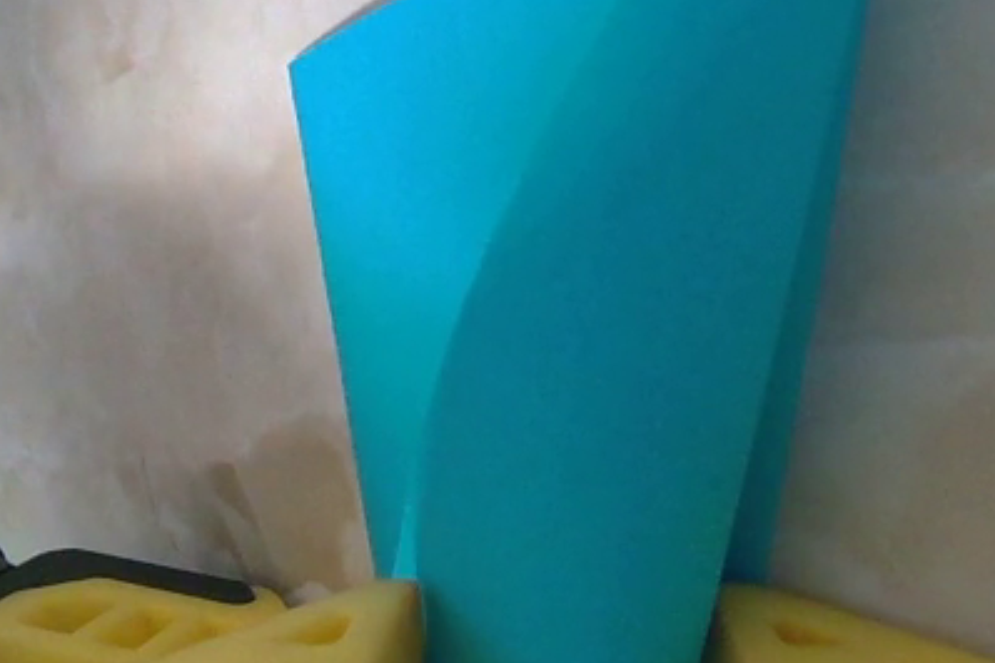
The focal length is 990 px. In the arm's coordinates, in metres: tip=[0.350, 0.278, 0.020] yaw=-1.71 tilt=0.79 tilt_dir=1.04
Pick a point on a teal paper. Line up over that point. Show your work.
Teal paper: pixel (574, 143)
Where the gripper would land: (568, 630)
Offset right in the picture ≈ 0.008 m
Offset up in the picture ≈ 0.047 m
Picture right, in the arm's axes = (cos(yaw), sin(yaw)) = (cos(-1.71), sin(-1.71)) = (-0.139, -0.990)
Picture up, in the arm's axes = (-sin(yaw), cos(yaw)) = (0.990, -0.139)
Move = offset right × picture right + offset up × picture up = 0.008 × (-0.139, -0.990) + 0.047 × (0.990, -0.139) = (0.045, -0.014) m
Target = tip + move = (0.350, 0.278) + (0.045, -0.014) = (0.395, 0.264) m
Distance to move = √(0.045² + (-0.014)²) = 0.047 m
Lined up already (within 0.02 m)? 0.047 ≥ 0.02, so no
